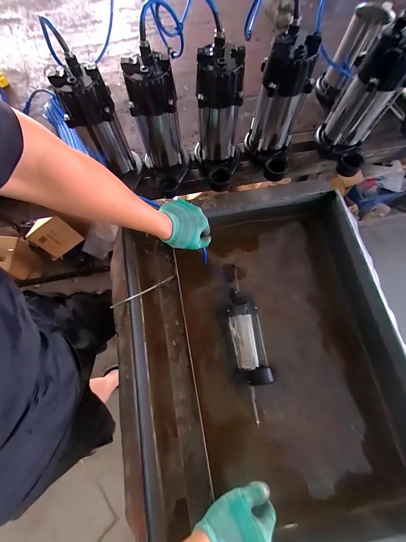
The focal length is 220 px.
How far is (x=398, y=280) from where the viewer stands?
4.020 ft

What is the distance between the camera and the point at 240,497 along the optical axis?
1.097 feet

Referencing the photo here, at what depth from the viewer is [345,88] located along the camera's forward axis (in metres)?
0.511

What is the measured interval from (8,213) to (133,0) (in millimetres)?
953

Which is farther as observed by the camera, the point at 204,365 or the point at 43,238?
the point at 43,238

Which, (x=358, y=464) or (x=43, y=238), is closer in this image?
(x=358, y=464)

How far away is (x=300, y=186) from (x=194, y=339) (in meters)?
0.478

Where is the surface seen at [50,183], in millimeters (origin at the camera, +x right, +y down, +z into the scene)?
(-176, -101, 260)

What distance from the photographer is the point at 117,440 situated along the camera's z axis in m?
1.032

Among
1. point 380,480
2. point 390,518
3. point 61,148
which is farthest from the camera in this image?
point 380,480

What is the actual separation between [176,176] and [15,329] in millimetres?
426

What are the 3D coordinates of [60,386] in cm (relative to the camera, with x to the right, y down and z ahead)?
(-23.2, 18.9, 36.1)

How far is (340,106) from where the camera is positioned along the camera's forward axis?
0.533 metres

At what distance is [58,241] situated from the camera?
1.153 metres

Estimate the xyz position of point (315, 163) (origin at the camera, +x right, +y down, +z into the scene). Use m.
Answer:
(0.306, -0.291, 0.621)

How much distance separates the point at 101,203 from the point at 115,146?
0.250 meters

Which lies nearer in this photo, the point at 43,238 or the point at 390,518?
the point at 390,518

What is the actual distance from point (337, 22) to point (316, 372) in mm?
1072

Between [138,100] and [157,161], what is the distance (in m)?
0.217

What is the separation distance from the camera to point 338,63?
58.4cm

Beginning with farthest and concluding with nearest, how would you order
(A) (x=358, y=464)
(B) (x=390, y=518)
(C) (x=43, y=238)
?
(C) (x=43, y=238), (A) (x=358, y=464), (B) (x=390, y=518)

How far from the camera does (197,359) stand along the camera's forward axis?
23.01 inches

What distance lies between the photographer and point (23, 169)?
9.25 inches
